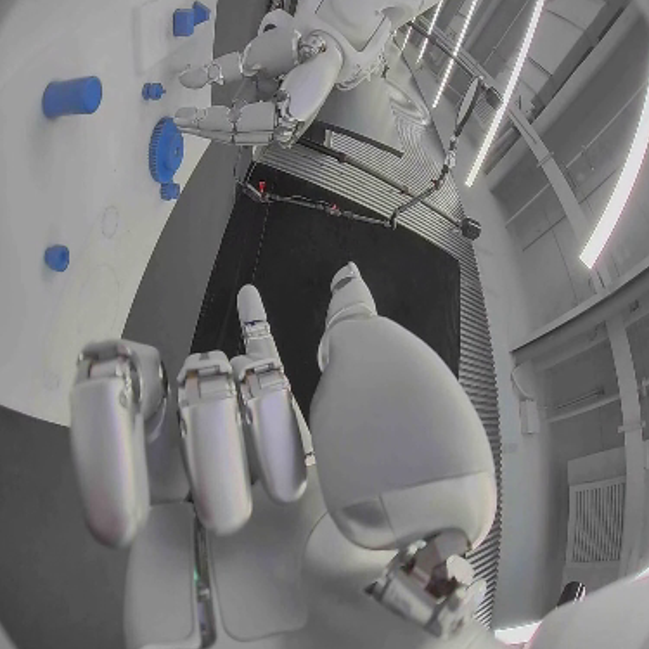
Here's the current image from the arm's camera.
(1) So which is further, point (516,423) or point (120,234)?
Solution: point (516,423)
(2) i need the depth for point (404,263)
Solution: 107.3 centimeters
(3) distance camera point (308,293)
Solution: 90.0 centimeters
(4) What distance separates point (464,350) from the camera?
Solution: 112.7 centimeters
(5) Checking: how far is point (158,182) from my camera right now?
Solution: 21.5 centimeters
